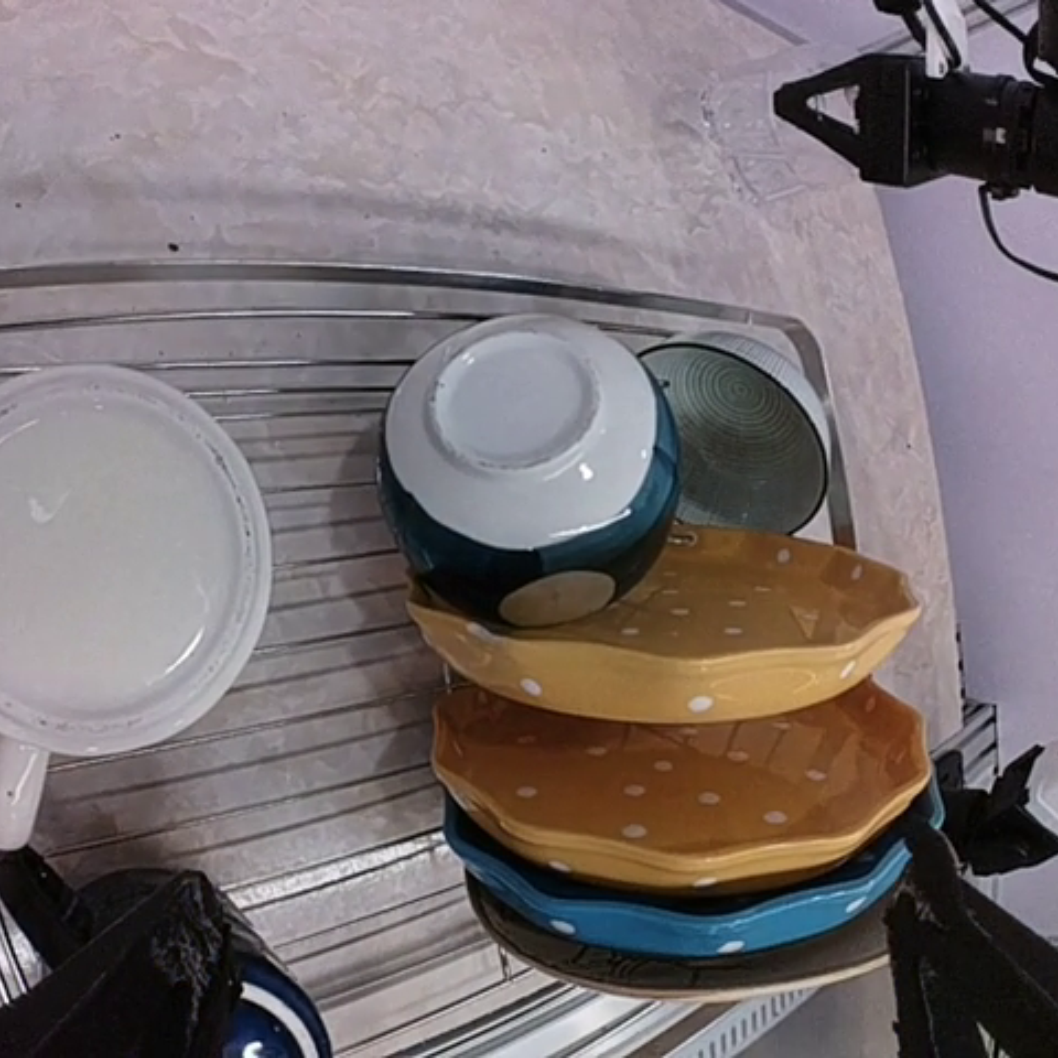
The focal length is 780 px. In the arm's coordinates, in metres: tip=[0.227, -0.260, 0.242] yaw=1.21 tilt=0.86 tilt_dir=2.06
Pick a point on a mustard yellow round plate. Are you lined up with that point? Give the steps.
Mustard yellow round plate: at (750, 805)
Going straight down, the gripper lands at: (188, 737)
Error right in the picture ≈ 0.155 m
Error up in the picture ≈ -0.022 m
Picture right, in the arm's axes = (cos(yaw), sin(yaw)) = (cos(1.21), sin(1.21)) = (0.353, 0.936)
Picture up, in the arm's axes = (-sin(yaw), cos(yaw)) = (-0.936, 0.353)
Move = error right × picture right + error up × picture up = 0.155 × (0.353, 0.936) + (-0.022) × (-0.936, 0.353) = (0.075, 0.137) m
Target = tip + move = (0.227, -0.260) + (0.075, 0.137) = (0.302, -0.123) m
Distance to move = √(0.075² + 0.137²) = 0.156 m
Lined up (within 0.02 m)? 0.156 ≥ 0.02, so no
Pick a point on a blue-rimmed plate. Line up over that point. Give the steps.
Blue-rimmed plate: at (583, 913)
Going straight down, the gripper lands at: (188, 737)
Error right in the picture ≈ 0.081 m
Error up in the picture ≈ -0.043 m
Picture right, in the arm's axes = (cos(yaw), sin(yaw)) = (cos(1.21), sin(1.21)) = (0.353, 0.936)
Picture up, in the arm's axes = (-sin(yaw), cos(yaw)) = (-0.936, 0.353)
Move = error right × picture right + error up × picture up = 0.081 × (0.353, 0.936) + (-0.043) × (-0.936, 0.353) = (0.069, 0.061) m
Target = tip + move = (0.227, -0.260) + (0.069, 0.061) = (0.296, -0.199) m
Distance to move = √(0.069² + 0.061²) = 0.092 m
Lined up before moving (within 0.02 m)? 0.092 ≥ 0.02, so no
